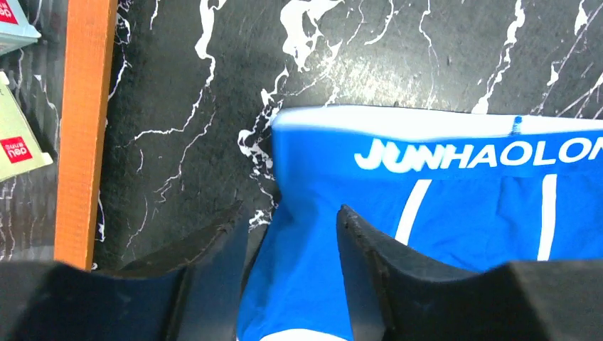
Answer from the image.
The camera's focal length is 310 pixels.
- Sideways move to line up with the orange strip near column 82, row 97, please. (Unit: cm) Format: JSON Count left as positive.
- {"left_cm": 11.5}
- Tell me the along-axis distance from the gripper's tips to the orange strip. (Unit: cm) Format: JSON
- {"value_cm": 5.7}
